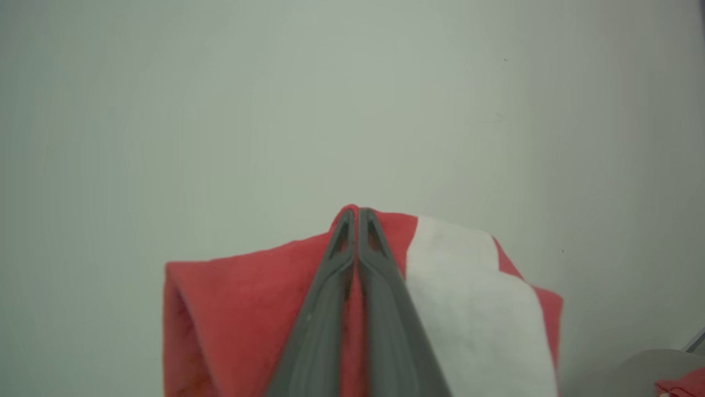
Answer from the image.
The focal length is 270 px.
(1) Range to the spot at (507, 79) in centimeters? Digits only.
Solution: 54.7
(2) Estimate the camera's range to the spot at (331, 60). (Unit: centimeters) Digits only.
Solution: 47.6
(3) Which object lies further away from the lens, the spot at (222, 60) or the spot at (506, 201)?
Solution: spot at (506, 201)
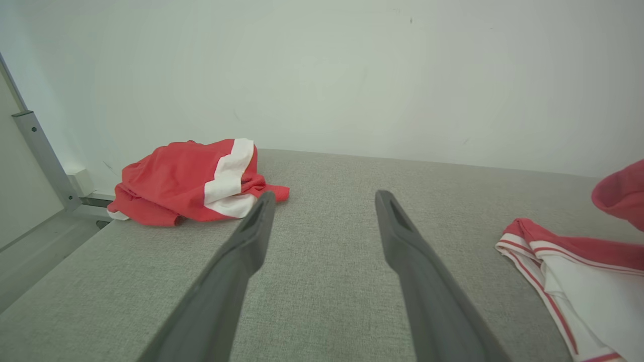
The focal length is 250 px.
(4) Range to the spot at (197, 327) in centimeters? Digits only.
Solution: 5.7
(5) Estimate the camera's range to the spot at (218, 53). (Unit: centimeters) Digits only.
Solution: 56.6
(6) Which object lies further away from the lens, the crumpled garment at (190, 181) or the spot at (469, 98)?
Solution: spot at (469, 98)
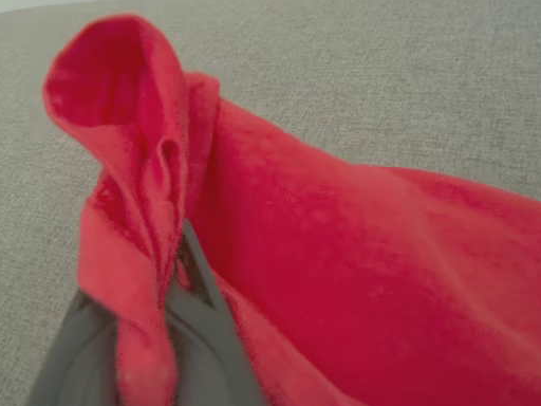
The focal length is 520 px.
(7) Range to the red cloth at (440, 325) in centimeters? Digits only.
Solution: 14.9
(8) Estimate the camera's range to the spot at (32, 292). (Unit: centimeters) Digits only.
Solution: 21.6
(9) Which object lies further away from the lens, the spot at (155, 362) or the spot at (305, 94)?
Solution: spot at (305, 94)
